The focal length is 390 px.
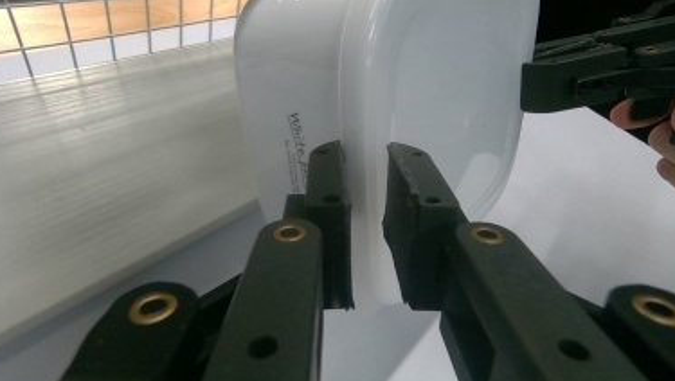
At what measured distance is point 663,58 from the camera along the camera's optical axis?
0.159 meters

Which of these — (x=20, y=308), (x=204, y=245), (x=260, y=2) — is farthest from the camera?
(x=204, y=245)

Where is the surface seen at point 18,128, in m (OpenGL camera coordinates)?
(-0.179, 0.035, -0.218)

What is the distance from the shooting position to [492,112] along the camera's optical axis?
181mm

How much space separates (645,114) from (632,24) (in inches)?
1.83

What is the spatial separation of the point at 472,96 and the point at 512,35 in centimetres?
3.0

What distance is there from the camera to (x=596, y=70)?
0.166 meters

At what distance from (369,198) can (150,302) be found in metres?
0.070

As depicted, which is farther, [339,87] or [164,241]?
[164,241]

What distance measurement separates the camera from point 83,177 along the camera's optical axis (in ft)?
0.686

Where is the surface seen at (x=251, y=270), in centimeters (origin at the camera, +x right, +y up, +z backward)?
(-1.4, -1.3, -6.5)

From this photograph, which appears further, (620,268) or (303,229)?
(620,268)

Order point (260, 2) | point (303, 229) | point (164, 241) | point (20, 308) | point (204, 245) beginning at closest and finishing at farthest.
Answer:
point (303, 229) < point (260, 2) < point (20, 308) < point (164, 241) < point (204, 245)

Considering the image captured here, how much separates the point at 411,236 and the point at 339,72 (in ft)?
0.170

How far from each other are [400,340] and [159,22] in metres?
0.335

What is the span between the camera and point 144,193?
0.213m

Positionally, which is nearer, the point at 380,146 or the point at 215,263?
the point at 380,146

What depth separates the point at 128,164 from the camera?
0.222m

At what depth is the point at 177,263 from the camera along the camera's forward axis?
0.681 ft

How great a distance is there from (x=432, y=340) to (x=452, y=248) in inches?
6.43

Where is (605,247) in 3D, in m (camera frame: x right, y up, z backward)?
(0.221, -0.047, -0.318)

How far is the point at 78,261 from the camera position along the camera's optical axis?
0.590 ft

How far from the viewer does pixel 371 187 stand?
11.7 cm
